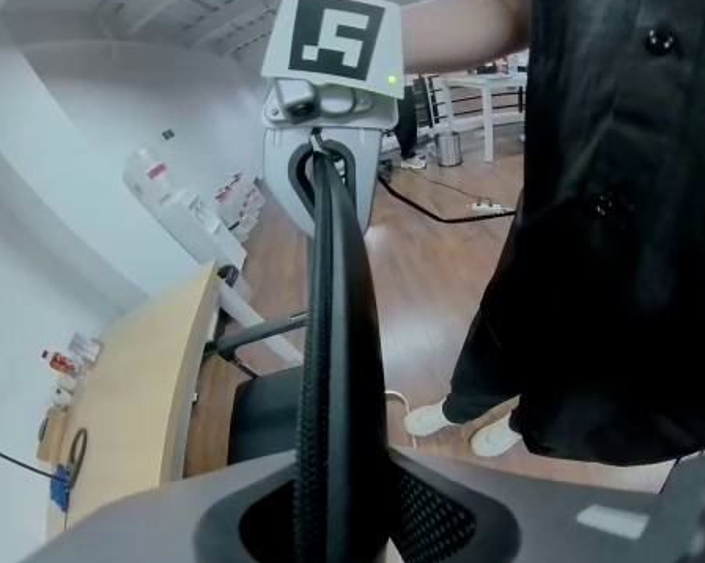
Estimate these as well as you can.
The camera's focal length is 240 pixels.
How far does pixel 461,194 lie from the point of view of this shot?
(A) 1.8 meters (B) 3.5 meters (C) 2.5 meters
A
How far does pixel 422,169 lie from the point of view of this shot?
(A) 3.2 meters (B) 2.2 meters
B
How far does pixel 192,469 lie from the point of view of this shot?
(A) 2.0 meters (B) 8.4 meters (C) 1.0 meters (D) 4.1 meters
C
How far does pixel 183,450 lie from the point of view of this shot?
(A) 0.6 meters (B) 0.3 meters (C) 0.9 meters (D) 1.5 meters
B
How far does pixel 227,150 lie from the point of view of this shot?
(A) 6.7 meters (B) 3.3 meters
B
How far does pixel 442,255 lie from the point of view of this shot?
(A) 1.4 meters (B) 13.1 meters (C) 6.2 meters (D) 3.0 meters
A
